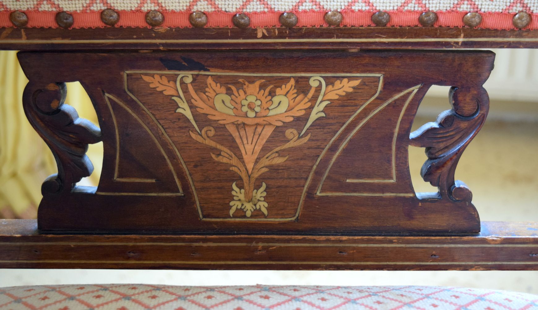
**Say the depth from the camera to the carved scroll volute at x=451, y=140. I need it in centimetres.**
42.4 centimetres

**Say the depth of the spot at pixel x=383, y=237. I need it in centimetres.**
43.5 centimetres

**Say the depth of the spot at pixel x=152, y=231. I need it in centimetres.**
43.9 centimetres

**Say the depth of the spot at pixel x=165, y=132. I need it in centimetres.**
42.0 centimetres

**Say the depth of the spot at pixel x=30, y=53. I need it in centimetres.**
40.7 centimetres

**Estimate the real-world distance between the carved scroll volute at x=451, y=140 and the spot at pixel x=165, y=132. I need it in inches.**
6.4 inches

